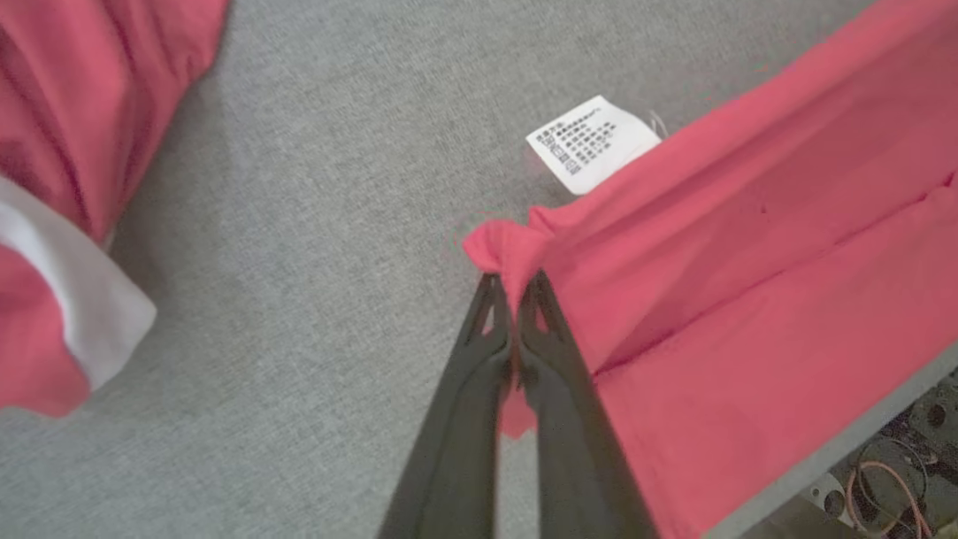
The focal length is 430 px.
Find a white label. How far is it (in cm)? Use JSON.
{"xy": [589, 142], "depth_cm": 16.1}
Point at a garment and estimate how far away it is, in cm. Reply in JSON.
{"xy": [86, 22], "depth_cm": 11.8}
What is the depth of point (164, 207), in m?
0.148
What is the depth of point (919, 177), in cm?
19.1
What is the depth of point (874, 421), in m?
0.210
